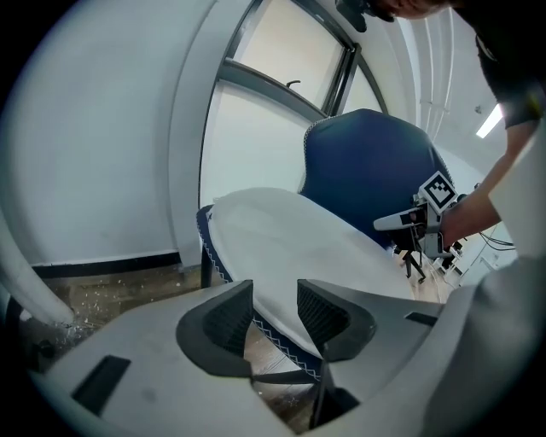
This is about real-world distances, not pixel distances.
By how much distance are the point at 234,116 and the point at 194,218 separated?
560 mm

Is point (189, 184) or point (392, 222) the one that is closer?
point (392, 222)

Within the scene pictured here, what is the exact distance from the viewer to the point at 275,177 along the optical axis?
3.114 ft

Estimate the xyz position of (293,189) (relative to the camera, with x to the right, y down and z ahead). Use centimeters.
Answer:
(17.0, -26.6, 113.0)

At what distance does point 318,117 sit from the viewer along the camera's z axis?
2.539 ft

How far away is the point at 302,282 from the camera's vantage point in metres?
0.088

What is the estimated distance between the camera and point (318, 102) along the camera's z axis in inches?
30.38

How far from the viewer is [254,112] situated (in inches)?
23.44

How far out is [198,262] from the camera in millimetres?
546

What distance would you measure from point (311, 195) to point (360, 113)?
341 millimetres

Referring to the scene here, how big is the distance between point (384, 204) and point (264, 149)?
0.723m

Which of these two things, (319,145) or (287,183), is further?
(287,183)

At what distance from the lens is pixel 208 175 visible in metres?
0.671

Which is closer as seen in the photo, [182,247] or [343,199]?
[343,199]

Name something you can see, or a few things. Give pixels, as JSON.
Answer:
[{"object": "cushion", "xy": [290, 240]}]

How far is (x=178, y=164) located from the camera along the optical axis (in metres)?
0.315

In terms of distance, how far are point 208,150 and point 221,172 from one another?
0.148 metres

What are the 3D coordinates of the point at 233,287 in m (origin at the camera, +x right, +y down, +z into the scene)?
(-0.028, 0.047, 0.081)
